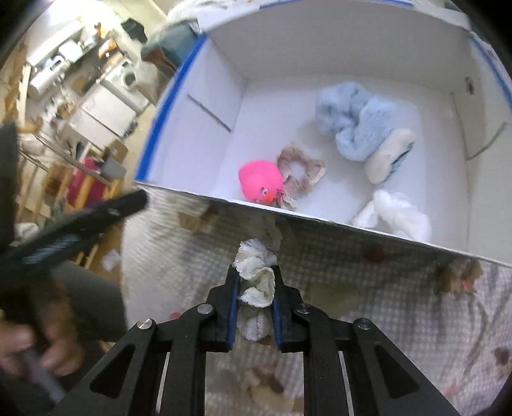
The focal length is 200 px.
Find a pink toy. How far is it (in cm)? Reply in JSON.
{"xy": [260, 178], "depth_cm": 18.2}
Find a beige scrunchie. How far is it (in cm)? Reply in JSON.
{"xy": [296, 188], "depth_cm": 19.9}
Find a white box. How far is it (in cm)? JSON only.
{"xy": [240, 97], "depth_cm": 26.4}
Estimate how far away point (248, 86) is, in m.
0.265
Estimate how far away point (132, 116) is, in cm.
203.7
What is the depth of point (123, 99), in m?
1.803
